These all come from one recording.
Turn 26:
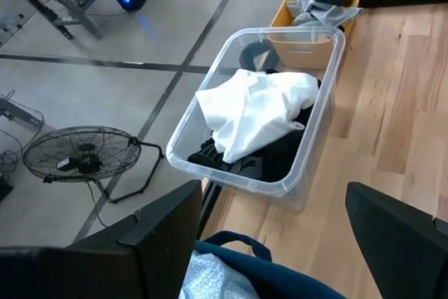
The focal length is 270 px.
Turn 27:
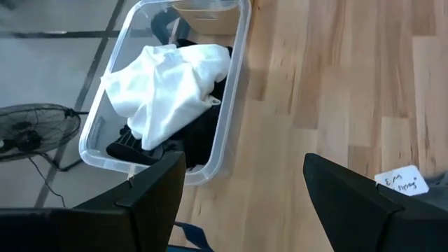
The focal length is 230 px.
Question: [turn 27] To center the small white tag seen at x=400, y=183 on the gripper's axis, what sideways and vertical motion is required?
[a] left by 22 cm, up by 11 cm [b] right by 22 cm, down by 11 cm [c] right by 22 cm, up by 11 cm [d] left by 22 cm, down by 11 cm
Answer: [b]

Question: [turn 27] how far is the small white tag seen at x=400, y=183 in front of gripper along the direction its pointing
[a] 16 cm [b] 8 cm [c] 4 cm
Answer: [a]

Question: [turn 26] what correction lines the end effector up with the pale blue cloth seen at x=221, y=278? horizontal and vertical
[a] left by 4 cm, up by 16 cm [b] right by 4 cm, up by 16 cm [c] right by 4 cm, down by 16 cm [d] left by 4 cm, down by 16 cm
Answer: [d]

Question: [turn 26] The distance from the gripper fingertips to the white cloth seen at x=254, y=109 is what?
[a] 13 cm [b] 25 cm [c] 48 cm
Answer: [b]

